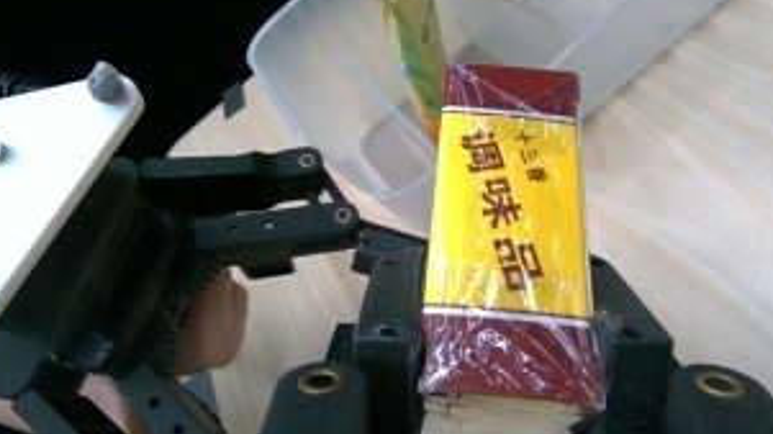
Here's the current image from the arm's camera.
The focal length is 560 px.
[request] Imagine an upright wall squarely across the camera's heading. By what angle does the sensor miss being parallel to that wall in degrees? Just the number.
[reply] 40
